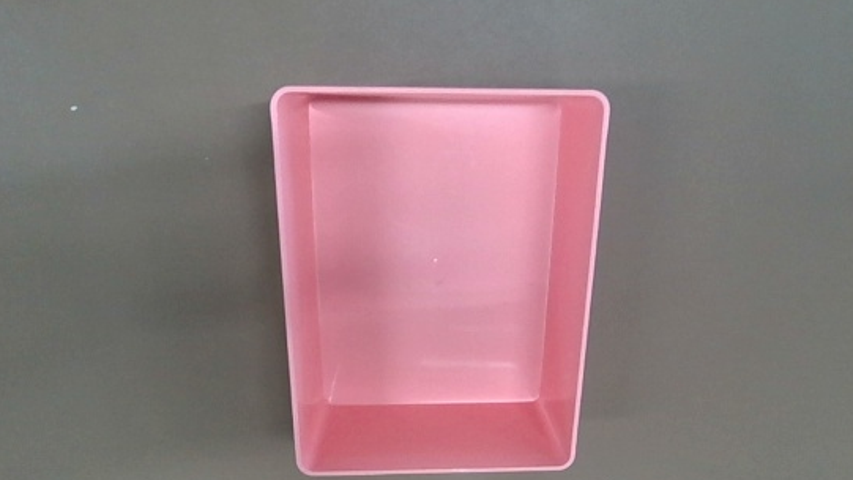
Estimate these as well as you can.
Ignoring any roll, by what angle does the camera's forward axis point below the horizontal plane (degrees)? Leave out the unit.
74
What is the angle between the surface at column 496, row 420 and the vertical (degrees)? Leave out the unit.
3
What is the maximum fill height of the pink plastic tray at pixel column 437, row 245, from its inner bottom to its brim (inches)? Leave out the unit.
3.6
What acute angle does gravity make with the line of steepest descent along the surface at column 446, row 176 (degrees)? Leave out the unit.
89
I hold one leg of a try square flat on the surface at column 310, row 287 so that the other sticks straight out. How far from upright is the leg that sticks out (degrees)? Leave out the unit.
83
